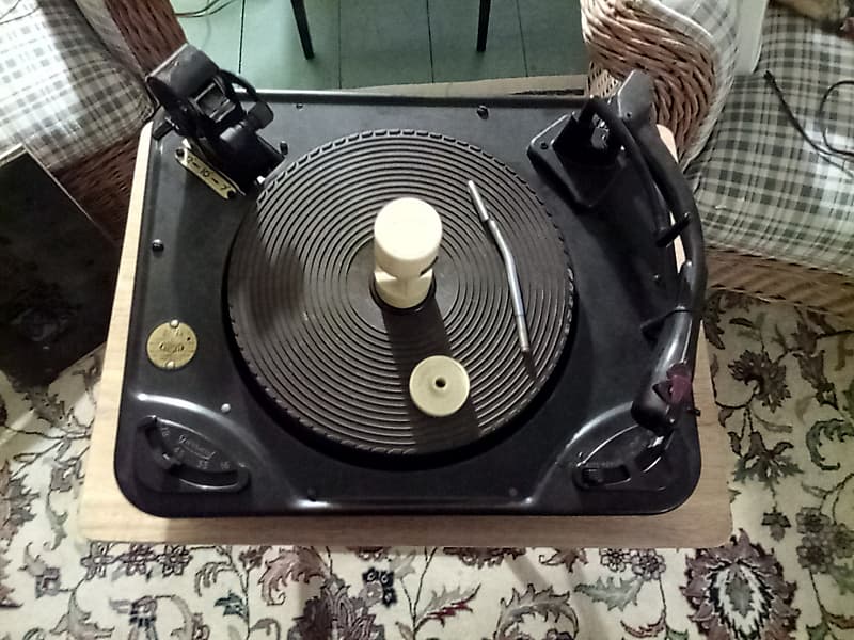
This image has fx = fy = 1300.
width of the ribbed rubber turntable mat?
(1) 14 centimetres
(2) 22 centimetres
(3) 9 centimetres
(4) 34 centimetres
2
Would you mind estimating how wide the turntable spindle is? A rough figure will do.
4 centimetres
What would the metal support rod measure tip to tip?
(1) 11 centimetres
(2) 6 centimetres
1
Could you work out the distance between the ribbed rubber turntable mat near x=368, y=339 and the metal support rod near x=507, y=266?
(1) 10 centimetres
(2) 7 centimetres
1
